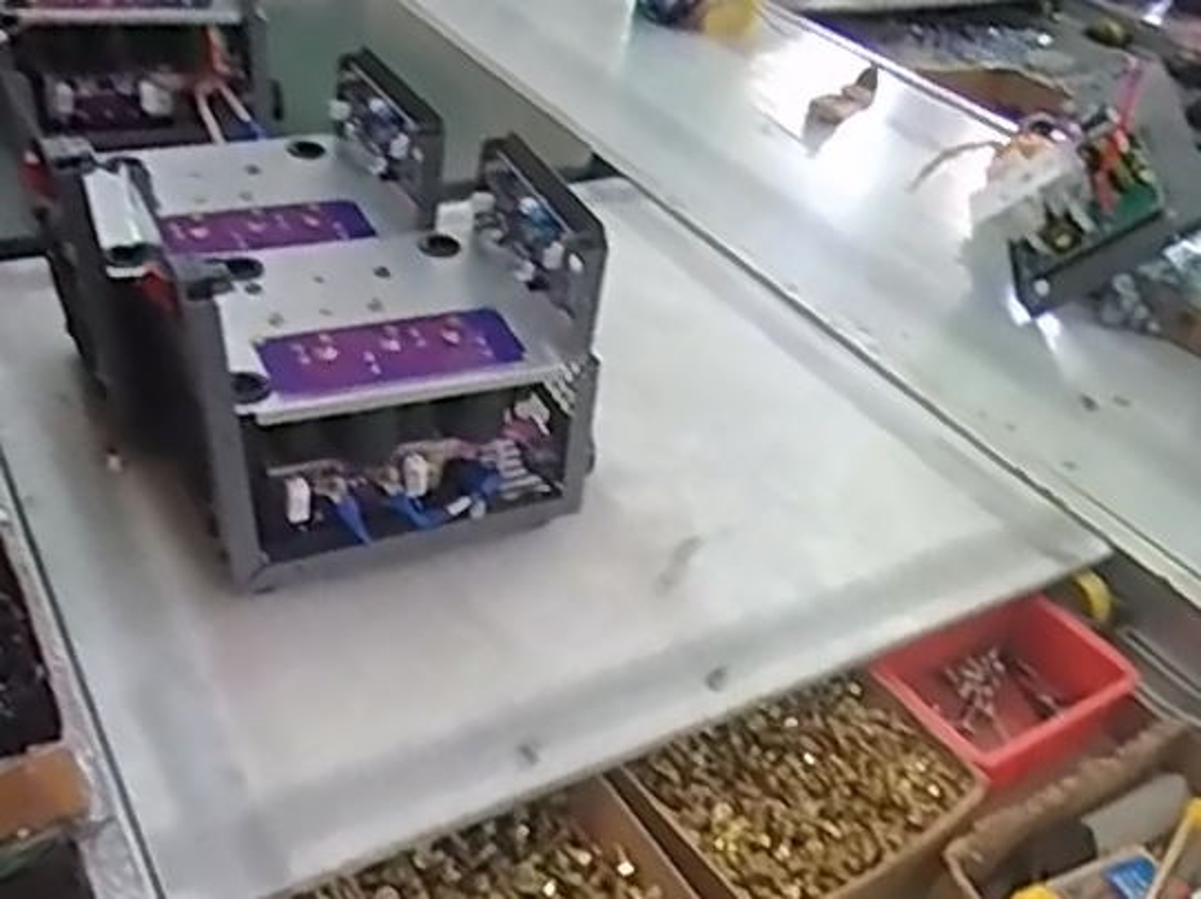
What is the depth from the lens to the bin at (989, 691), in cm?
73.2
